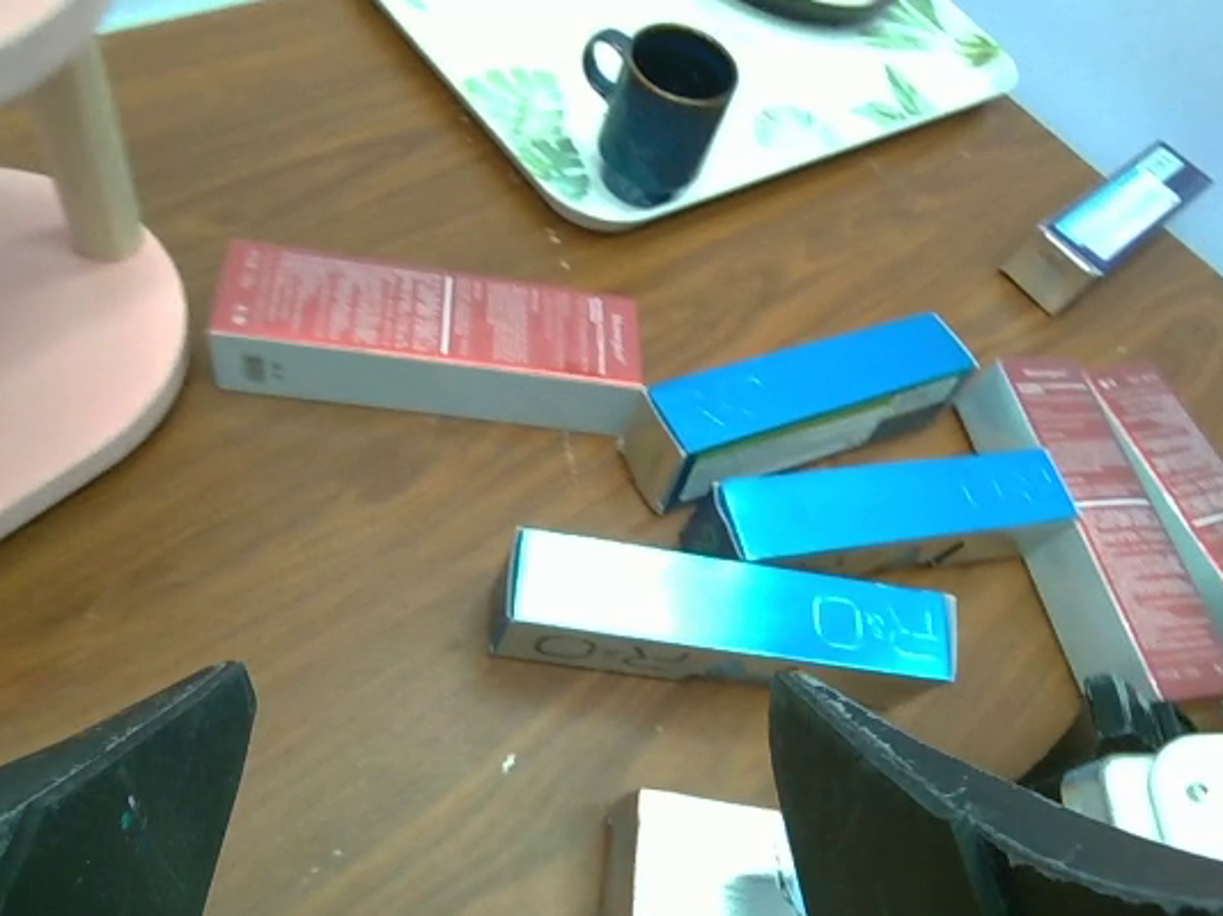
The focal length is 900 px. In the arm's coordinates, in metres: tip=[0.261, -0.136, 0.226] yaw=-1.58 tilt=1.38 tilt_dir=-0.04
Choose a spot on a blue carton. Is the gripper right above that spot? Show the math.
Blue carton: at (788, 407)
Where the gripper would land: (424, 894)
Gap right in the image ≈ 0.151 m
Gap up in the image ≈ 0.212 m
Image right, in the arm's axes = (cos(yaw), sin(yaw)) = (cos(-1.58), sin(-1.58)) = (-0.009, -1.000)
Image up, in the arm's axes = (-sin(yaw), cos(yaw)) = (1.000, -0.009)
Move = gap right × image right + gap up × image up = 0.151 × (-0.009, -1.000) + 0.212 × (1.000, -0.009) = (0.211, -0.153) m
Goal = tip + move = (0.261, -0.136) + (0.211, -0.153) = (0.472, -0.289) m
Length of the move = √(0.211² + (-0.153)²) = 0.261 m
Lined up (within 0.02 m)? 0.261 ≥ 0.02, so no
